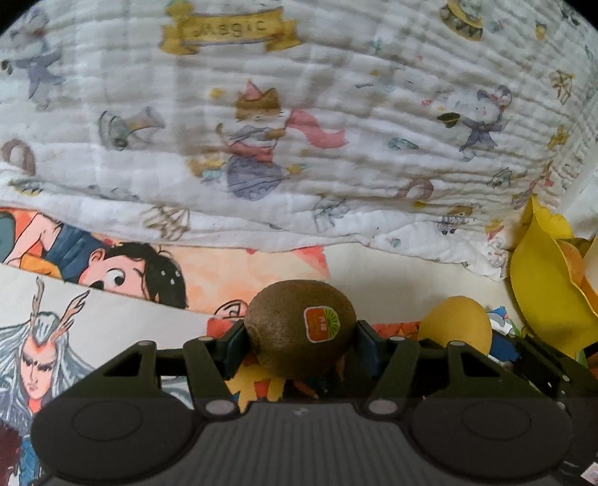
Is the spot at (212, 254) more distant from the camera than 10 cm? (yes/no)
Yes.
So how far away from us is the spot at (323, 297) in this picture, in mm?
Approx. 141 mm.
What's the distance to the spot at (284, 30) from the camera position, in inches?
Approx. 4.1 in.
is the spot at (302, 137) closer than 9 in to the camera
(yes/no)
Yes.
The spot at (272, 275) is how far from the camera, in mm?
Approx. 199 mm.
